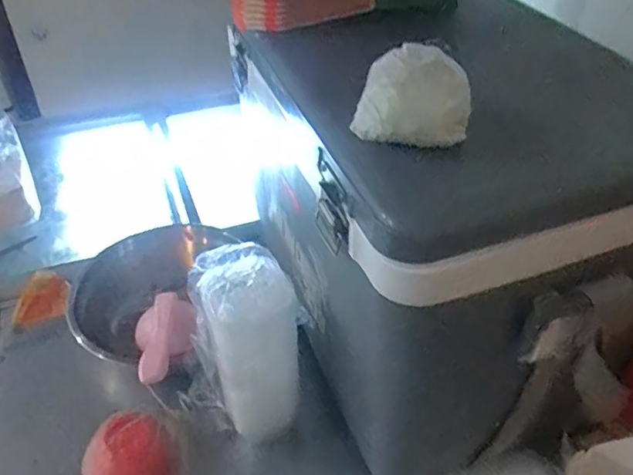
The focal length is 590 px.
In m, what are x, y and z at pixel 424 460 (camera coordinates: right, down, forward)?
(0.107, 0.223, 0.586)

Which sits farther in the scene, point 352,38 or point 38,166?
point 38,166

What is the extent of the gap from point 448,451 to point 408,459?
0.040 metres

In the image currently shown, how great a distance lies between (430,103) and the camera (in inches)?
16.17

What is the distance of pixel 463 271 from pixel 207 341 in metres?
0.302

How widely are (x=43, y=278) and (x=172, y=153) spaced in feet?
1.278

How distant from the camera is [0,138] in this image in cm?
91.7

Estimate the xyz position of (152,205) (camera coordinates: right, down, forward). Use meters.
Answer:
(-0.332, -0.065, 1.188)

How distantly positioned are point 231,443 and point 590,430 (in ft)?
1.300

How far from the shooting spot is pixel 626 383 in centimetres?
57.5

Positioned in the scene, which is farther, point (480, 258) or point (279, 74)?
point (279, 74)

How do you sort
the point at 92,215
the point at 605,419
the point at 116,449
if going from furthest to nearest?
the point at 92,215 > the point at 116,449 > the point at 605,419

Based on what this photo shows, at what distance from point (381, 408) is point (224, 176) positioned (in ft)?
2.714

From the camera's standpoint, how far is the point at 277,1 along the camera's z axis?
618 millimetres

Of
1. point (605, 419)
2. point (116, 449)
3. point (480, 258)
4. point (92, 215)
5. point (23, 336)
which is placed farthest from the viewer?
point (92, 215)

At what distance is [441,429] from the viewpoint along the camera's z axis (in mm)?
575

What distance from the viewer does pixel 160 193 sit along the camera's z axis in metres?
1.184

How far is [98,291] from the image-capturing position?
0.798 m

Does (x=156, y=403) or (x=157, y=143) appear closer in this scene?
(x=156, y=403)

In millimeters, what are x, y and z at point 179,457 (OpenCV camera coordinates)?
(-162, 261, 695)

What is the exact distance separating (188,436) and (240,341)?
182 millimetres

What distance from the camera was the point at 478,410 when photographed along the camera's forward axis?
0.558 meters

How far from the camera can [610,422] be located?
585 mm
